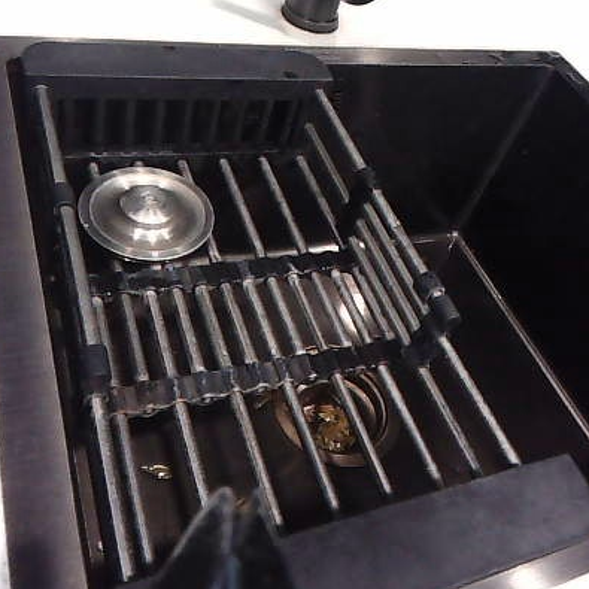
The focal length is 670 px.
From the end effector fingertips to the black drain rack seen at (337, 300) it is 0.37 m.
